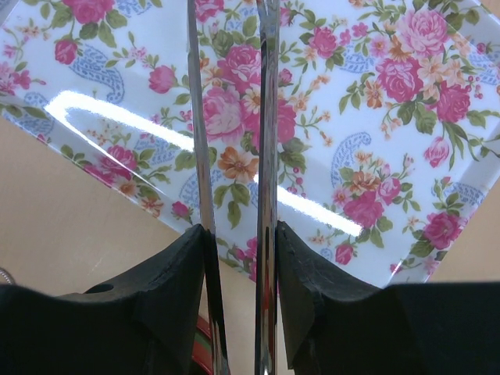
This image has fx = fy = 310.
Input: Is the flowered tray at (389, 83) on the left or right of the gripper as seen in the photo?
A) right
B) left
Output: A) right
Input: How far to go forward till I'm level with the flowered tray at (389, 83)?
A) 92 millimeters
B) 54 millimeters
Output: A) 92 millimeters
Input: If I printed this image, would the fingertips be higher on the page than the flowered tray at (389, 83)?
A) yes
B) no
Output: B) no
